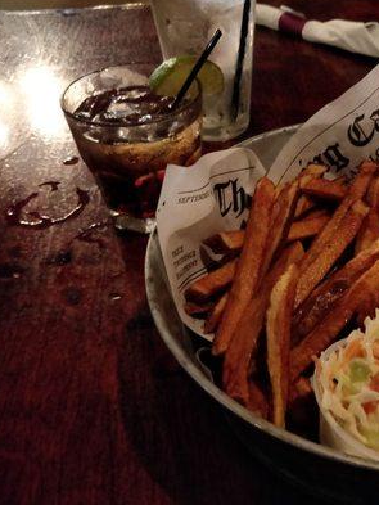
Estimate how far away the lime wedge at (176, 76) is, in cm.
45.3
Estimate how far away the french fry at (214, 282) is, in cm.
34.6
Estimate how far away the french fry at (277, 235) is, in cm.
36.3
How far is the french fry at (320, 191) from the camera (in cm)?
38.4
